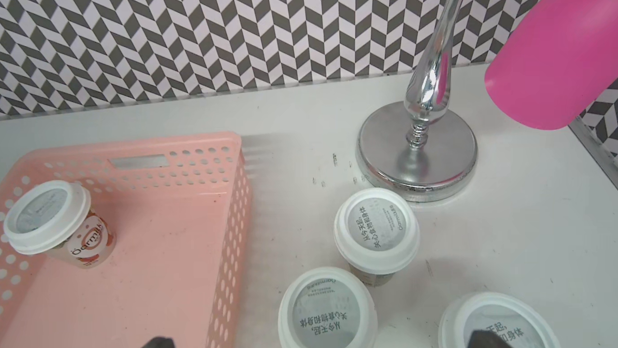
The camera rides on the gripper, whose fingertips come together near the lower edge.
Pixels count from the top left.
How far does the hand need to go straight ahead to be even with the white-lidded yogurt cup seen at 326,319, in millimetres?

About 93 mm along the axis.

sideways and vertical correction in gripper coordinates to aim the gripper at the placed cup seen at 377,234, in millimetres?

The sideways and vertical offset from the gripper's axis to the placed cup seen at 377,234 is 62 mm right and 71 mm down.

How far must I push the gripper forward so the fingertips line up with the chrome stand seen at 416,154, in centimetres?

Still 28 cm.

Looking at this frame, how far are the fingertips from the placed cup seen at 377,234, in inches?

My estimate: 7 in.

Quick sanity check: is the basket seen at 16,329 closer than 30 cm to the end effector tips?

no

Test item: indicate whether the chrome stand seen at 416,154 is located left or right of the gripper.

From what I can see, right.

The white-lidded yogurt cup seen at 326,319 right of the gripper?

yes

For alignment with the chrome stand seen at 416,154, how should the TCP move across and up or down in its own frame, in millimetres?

The gripper should go 136 mm right and 58 mm down.

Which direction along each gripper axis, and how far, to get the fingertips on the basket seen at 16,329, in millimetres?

The fingertips will meet the basket seen at 16,329 after a gripper-frame move of 288 mm left, 177 mm down and 139 mm forward.

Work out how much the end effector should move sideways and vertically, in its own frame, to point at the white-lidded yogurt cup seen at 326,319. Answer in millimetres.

Move 16 mm right and 105 mm down.

